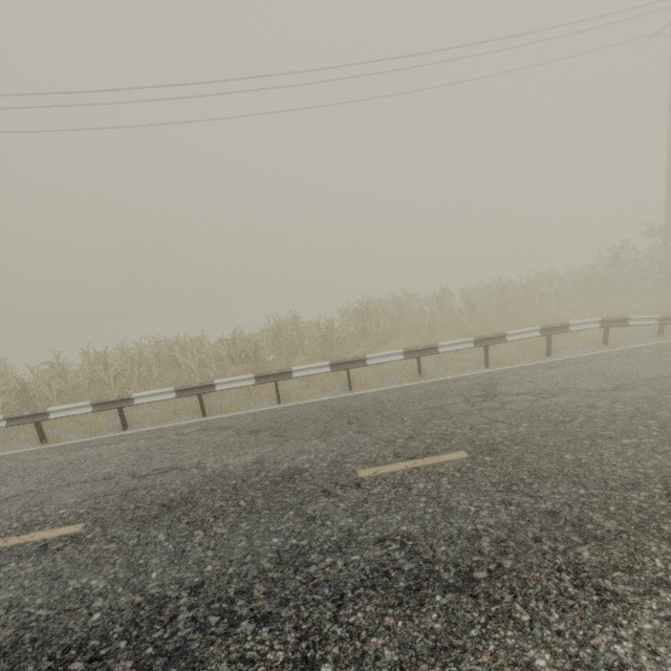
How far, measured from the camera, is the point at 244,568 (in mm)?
3822

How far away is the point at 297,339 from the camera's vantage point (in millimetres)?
13125

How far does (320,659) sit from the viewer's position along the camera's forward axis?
9.41 ft

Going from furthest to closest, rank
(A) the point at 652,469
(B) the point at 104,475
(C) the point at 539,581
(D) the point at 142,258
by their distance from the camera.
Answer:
(D) the point at 142,258 → (B) the point at 104,475 → (A) the point at 652,469 → (C) the point at 539,581

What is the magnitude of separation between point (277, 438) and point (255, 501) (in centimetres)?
188

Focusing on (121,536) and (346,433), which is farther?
(346,433)

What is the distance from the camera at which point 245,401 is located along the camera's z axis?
980 cm

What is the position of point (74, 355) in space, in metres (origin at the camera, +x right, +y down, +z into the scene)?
(-19.81, 1.55, 25.52)

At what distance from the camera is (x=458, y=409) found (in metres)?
6.93

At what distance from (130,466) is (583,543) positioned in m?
7.21

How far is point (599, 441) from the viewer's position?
520cm

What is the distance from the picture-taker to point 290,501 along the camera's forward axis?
4.81 metres

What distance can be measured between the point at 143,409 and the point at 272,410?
4.72 meters

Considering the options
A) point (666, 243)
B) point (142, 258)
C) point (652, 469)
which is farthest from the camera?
point (142, 258)

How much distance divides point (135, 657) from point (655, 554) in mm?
5116

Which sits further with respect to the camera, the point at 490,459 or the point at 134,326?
the point at 134,326

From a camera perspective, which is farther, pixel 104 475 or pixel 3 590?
pixel 104 475

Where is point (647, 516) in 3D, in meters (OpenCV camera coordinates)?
(3.54, 2.05, 3.80)

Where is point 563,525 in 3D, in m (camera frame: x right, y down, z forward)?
(2.60, 2.17, 3.82)

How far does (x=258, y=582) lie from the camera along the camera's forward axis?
3.63 m

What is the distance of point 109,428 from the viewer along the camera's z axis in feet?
29.7
